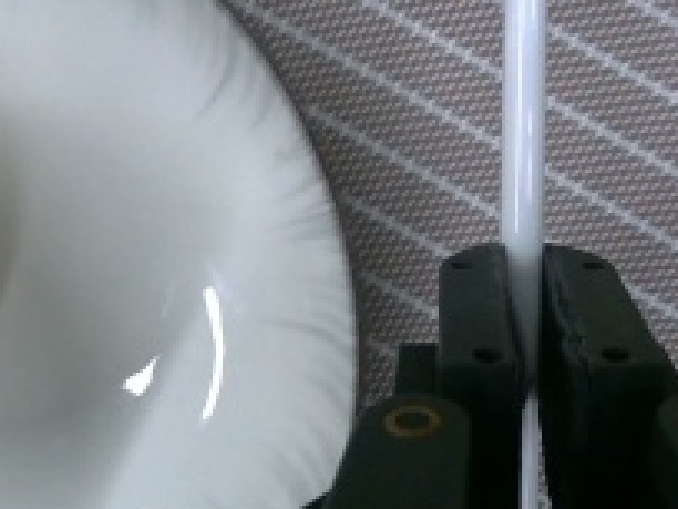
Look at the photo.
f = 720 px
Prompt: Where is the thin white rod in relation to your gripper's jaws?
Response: The thin white rod is between the two dark jaws of the gripper.

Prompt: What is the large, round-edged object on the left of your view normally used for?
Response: Serving or holding food

Prompt: Say whether the point at (230, 98) sits closer to the lens than the point at (154, 477) does. Reply YES or NO.
Response: YES

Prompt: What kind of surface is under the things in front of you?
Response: A woven, brownish-grey surface with pale lines

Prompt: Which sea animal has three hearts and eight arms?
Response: An octopus

